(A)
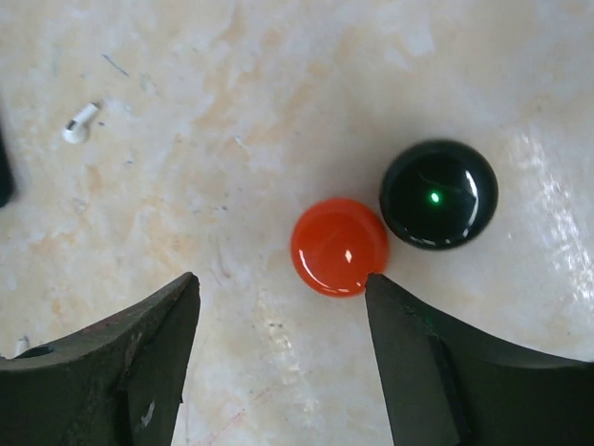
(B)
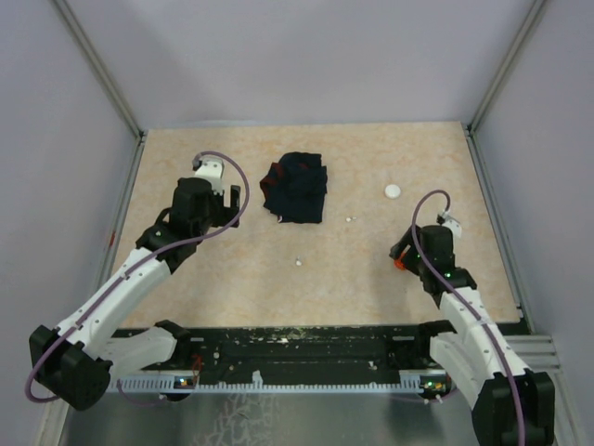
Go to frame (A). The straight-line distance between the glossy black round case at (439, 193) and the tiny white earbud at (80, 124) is 225 mm.
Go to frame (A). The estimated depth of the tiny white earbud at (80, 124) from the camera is 244 mm.
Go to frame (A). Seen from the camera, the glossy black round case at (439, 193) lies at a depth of 157 mm.
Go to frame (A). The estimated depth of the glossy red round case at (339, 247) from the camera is 175 mm.
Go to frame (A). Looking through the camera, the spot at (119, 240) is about 255 mm away.
